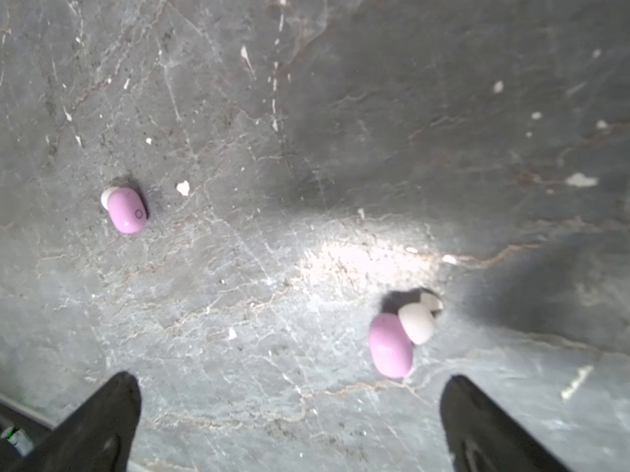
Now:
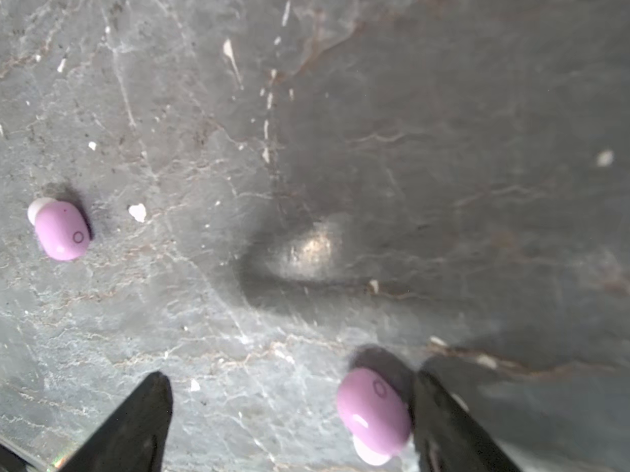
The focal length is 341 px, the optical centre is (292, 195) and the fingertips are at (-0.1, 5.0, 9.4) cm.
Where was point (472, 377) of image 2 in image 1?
[442, 275]
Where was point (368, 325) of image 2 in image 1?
[360, 248]
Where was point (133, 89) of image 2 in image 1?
[178, 92]
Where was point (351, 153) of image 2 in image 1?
[334, 113]
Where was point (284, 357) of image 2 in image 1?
[300, 290]
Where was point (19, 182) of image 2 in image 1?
[92, 181]
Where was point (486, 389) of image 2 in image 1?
[453, 284]
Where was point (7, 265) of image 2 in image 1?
[79, 255]
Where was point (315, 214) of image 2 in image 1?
[313, 164]
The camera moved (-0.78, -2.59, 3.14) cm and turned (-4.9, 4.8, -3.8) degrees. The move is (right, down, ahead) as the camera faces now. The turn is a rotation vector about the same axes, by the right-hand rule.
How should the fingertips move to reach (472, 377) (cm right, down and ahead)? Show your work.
Match in image 1: (442, 275)
Lens distortion: small
With the camera's turn undone = (442, 275) rotated by (4.9, -4.8, 3.8) degrees = (403, 251)
Shift in y = 251 - 377 = -126 px
Pixels from centre = 251 - 195 = 56 px
Depth = (focal length * move down - pixels from centre * move ahead) / shift = (341 * (-2.59) - 56 * 3.14) / (-126) = (-883.19 - 175.84) / (-126) = -1059.03 / (-126) = 8.4 cm
Right of the camera ≈ 4.5 cm
Down from the camera ≈ 4.2 cm
From the fingertips = (right, down, depth) - fingertips = (4.5, 4.2, 8.4) - (-0.1, 5.0, 9.4) = (4.6, -0.8, -1.0) cm
Would closing now pinch that exact spot? maybe
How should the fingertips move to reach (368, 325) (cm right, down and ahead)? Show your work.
Match in image 1: (360, 248)
Lens distortion: small
With the camera's turn undone = (360, 248) rotated by (4.9, -4.8, 3.8) degrees = (328, 221)
Shift in y = 221 - 325 = -104 px
Pixels from centre = 221 - 195 = 26 px
Depth = (focal length * move down - pixels from centre * move ahead) / shift = (341 * (-2.59) - 26 * 3.14) / (-104) = (-883.19 - 81.64) / (-104) = -964.83 / (-104) = 9.3 cm
Right of the camera ≈ 2.1 cm
Down from the camera ≈ 3.3 cm
From the fingertips = (right, down, depth) - fingertips = (2.1, 3.3, 9.3) - (-0.1, 5.0, 9.4) = (2.2, -1.7, -0.1) cm
Would closing now pinch that exact spot? maybe
